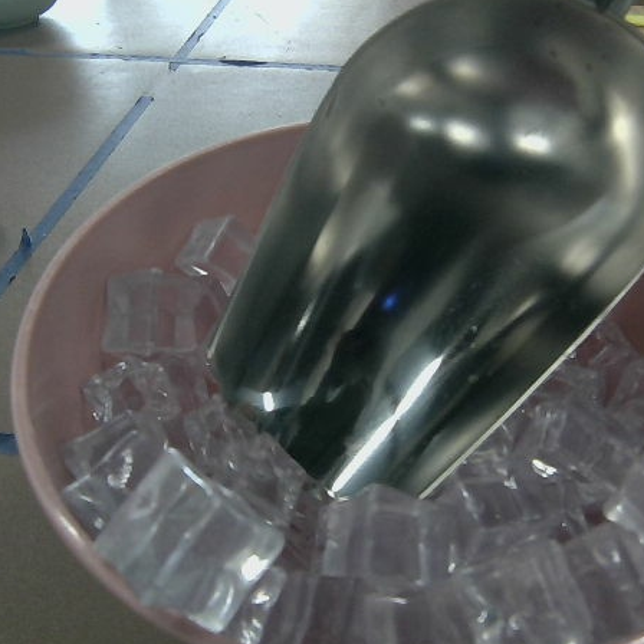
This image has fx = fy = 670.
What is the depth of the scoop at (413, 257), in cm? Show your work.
Real span ≈ 12.9 cm
Endpoints: (262, 427), (624, 23)
Span in the image = √((624 - 262)² + (427 - 23)²) = 542 px
Distance from the camera = focal length × real span / span in the image = 670 × 12.9 / 542 = 15.9 cm
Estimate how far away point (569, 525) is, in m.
0.152
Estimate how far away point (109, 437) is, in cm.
17.0
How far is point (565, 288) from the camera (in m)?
0.154
